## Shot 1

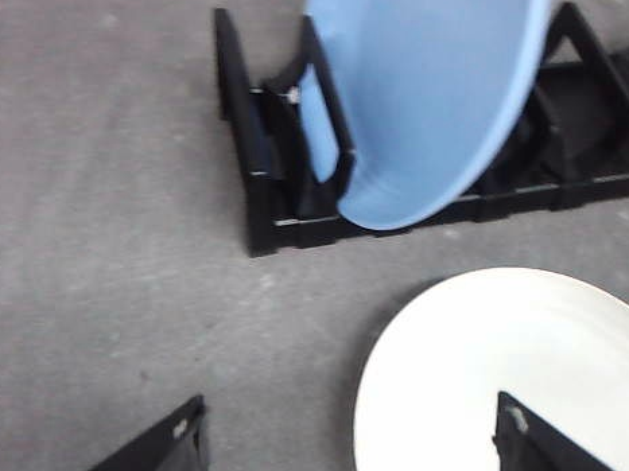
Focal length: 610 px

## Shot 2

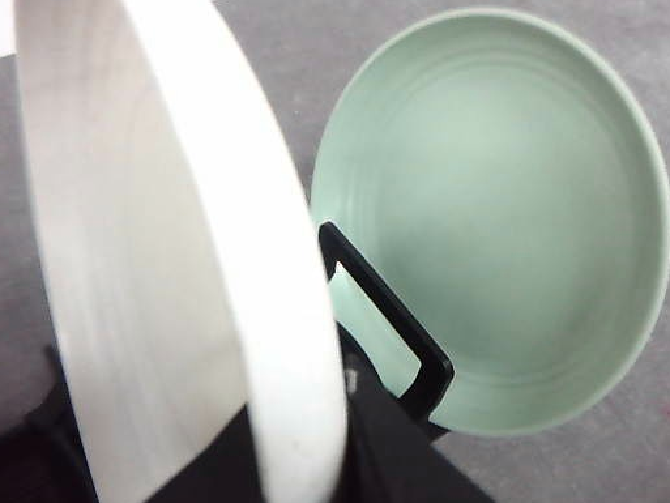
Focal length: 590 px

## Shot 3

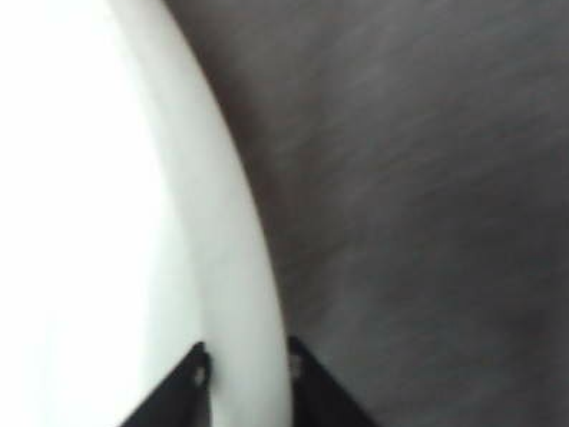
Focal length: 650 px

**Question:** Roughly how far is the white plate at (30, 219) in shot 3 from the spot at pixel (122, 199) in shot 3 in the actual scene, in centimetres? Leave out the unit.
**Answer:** 5.0

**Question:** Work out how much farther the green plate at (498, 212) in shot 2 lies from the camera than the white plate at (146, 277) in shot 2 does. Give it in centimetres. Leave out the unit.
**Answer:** 10.0

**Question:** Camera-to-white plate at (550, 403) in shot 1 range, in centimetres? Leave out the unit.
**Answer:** 33.7

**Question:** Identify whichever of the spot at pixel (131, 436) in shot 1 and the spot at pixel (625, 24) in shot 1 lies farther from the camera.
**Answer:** spot at pixel (625, 24) in shot 1

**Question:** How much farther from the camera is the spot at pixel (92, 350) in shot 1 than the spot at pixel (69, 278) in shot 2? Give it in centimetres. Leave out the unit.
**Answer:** 10.8

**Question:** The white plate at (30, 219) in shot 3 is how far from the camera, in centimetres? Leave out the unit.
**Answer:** 20.1

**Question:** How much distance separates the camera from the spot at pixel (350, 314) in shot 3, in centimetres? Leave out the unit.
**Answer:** 14.4

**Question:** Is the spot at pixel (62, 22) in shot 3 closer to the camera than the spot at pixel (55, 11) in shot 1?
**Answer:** yep

